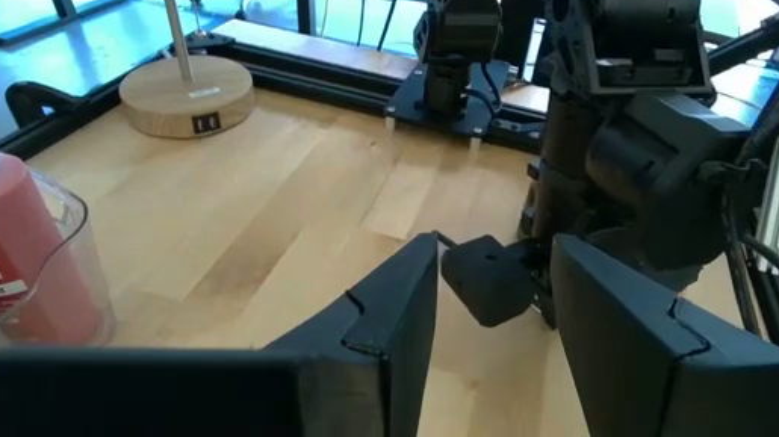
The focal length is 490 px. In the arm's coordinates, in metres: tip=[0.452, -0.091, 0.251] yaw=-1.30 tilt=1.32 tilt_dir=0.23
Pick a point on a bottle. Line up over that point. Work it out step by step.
Bottle: pixel (11, 238)
Spot straight below the gripper: below the image
Offset right in the image ≈ -0.234 m
Offset up in the image ≈ 0.121 m
Image right, in the arm's axes = (cos(yaw), sin(yaw)) = (cos(-1.30), sin(-1.30)) = (0.267, -0.964)
Image up, in the arm's axes = (-sin(yaw), cos(yaw)) = (0.964, 0.267)
Move = offset right * image right + offset up * image up = -0.234 * (0.267, -0.964) + 0.121 * (0.964, 0.267) = (0.054, 0.258) m
Target = tip + move = (0.452, -0.091) + (0.054, 0.258) = (0.506, 0.167) m
Distance to move = sqrt(0.054^2 + 0.258^2) = 0.264 m
Already lined up (within 0.02 m)? 0.264 >= 0.02, so no
